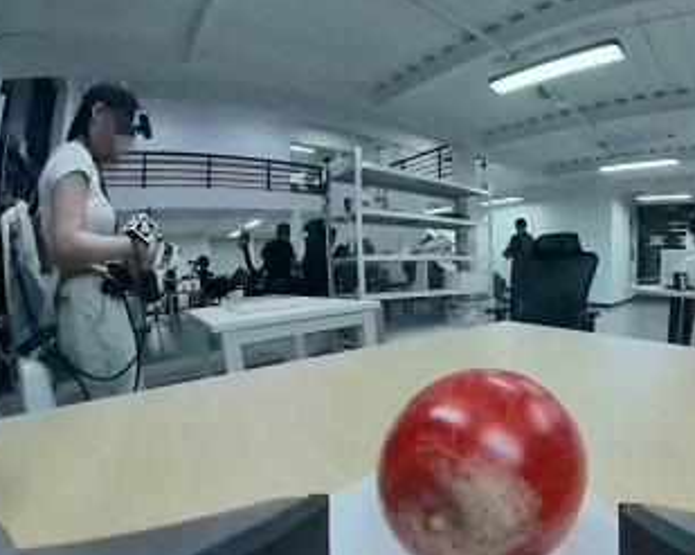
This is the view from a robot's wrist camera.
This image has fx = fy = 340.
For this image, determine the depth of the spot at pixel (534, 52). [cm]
~248.8 cm
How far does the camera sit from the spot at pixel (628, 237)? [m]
~3.985 m
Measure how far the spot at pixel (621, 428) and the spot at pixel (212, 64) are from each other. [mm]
~3830 mm
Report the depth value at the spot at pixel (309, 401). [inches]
~14.0 in
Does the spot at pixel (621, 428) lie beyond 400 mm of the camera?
nope
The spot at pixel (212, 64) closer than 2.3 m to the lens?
nope
